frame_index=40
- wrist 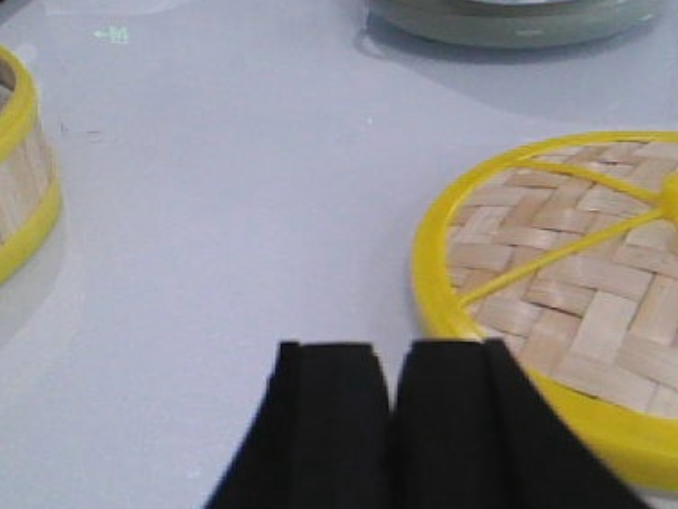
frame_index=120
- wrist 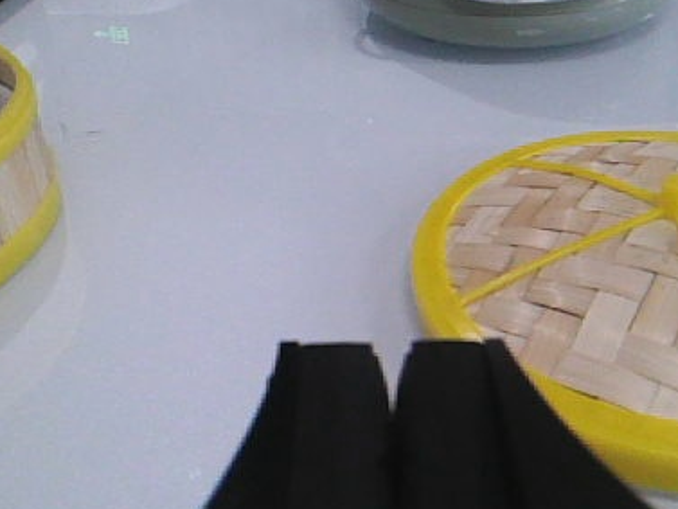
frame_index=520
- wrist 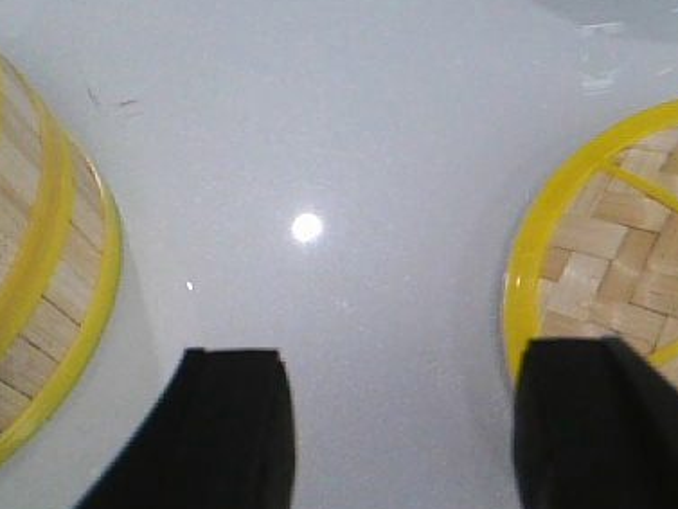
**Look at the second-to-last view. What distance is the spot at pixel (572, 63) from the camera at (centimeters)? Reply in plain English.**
The distance between the lens and the spot at pixel (572, 63) is 57.5 centimeters.

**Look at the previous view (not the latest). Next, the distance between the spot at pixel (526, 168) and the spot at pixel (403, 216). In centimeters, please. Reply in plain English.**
The spot at pixel (403, 216) lies at a distance from the spot at pixel (526, 168) of about 6.5 centimeters.

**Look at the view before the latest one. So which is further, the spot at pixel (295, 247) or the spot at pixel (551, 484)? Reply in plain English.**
Comparing the spot at pixel (295, 247) with the spot at pixel (551, 484), the object at greater depth is the spot at pixel (295, 247).

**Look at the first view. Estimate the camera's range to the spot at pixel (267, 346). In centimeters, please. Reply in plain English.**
The range from the camera to the spot at pixel (267, 346) is 37.4 centimeters.

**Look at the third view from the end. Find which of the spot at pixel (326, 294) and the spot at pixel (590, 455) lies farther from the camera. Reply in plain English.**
Between the spot at pixel (326, 294) and the spot at pixel (590, 455), the object deeper in the scene is the spot at pixel (326, 294).

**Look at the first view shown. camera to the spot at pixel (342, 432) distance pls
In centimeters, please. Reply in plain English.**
The depth of the spot at pixel (342, 432) is 9.5 centimeters.

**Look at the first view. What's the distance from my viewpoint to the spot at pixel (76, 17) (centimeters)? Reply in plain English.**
The estimated depth of the spot at pixel (76, 17) from the camera is 70.4 centimeters.

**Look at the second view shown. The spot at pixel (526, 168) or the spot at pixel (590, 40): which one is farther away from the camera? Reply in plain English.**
Comparing the spot at pixel (590, 40) and the spot at pixel (526, 168), the more distant object is the spot at pixel (590, 40).

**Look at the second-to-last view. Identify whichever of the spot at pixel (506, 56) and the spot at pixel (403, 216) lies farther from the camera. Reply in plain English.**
Depth comparison of the spot at pixel (506, 56) and the spot at pixel (403, 216): the farther is the spot at pixel (506, 56).

